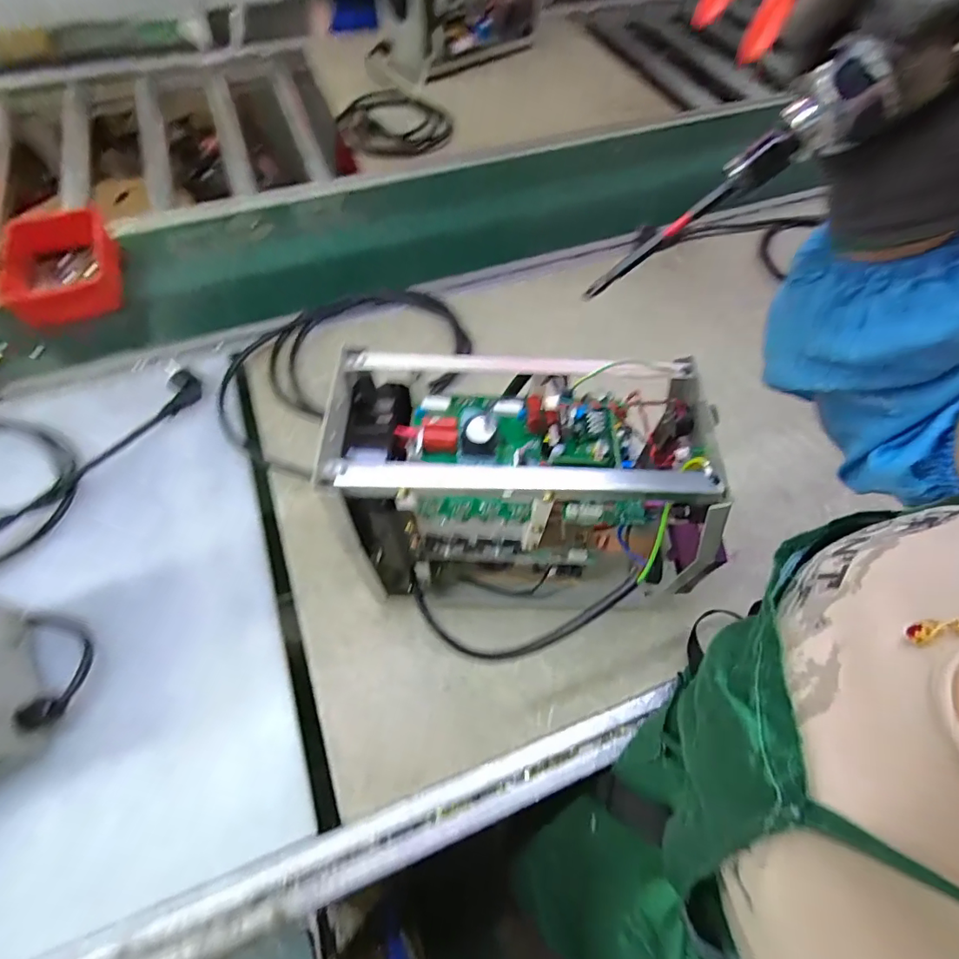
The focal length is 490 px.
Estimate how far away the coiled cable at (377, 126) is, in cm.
101.4
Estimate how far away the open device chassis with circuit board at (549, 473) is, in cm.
44.4
